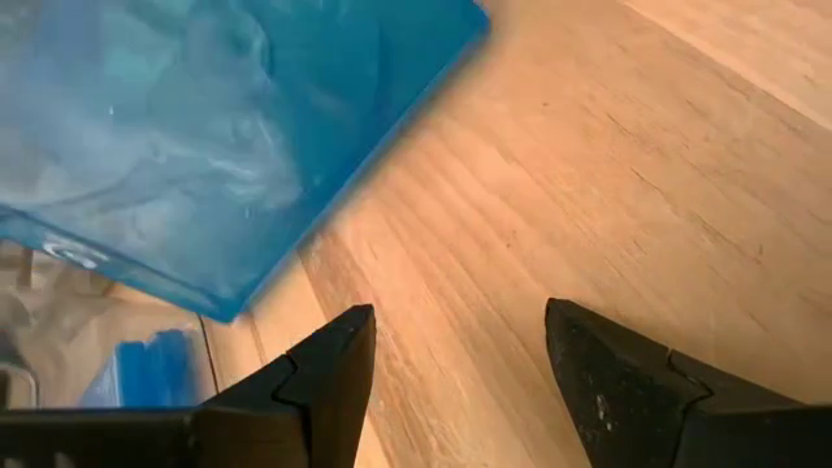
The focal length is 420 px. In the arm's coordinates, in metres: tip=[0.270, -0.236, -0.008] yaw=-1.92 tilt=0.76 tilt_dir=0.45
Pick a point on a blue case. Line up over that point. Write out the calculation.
Blue case: at (200, 112)
Where the gripper would land: (473, 311)
Offset right in the picture ≈ -0.065 m
Offset up in the picture ≈ 0.057 m
Picture right, in the arm's axes = (cos(yaw), sin(yaw)) = (cos(-1.92), sin(-1.92)) = (-0.342, -0.940)
Picture up, in the arm's axes = (-sin(yaw), cos(yaw)) = (0.940, -0.342)
Move = offset right × picture right + offset up × picture up = -0.065 × (-0.342, -0.940) + 0.057 × (0.940, -0.342) = (0.076, 0.042) m
Goal = tip + move = (0.270, -0.236) + (0.076, 0.042) = (0.346, -0.194) m
Length of the move = √(0.076² + 0.042²) = 0.087 m
Lined up before the move (within 0.02 m)? 0.087 ≥ 0.02, so no
